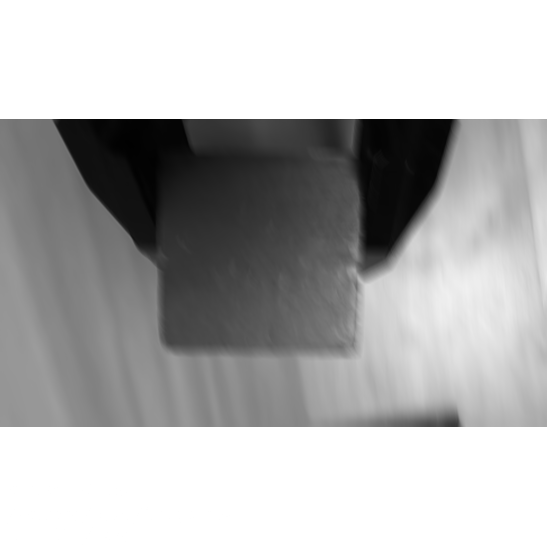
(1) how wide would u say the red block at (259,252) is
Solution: Something like 4.0 cm.
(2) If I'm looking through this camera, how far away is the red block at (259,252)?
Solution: Around 8.9 cm.
